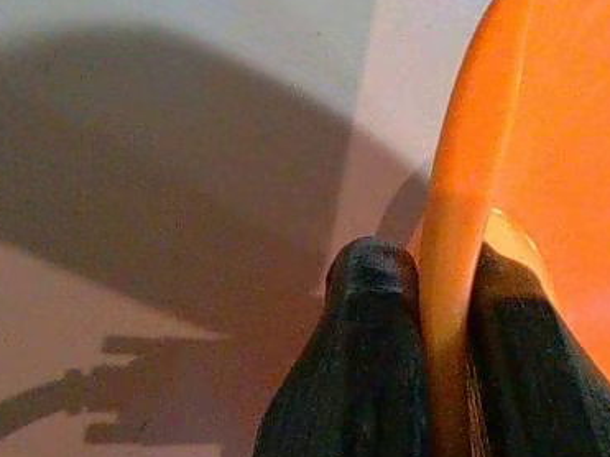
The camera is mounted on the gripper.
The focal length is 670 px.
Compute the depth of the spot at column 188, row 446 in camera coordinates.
138 millimeters.
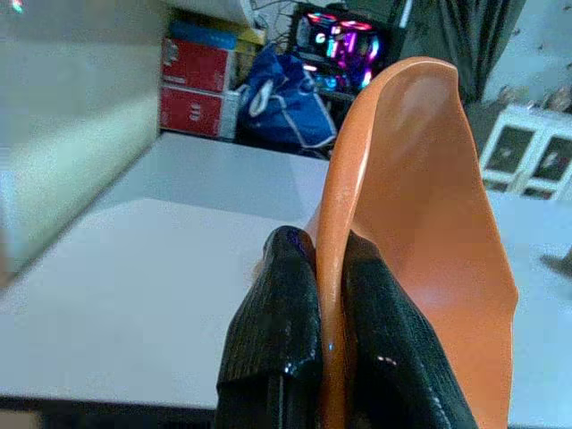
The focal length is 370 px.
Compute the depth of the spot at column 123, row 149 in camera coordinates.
631 millimeters.
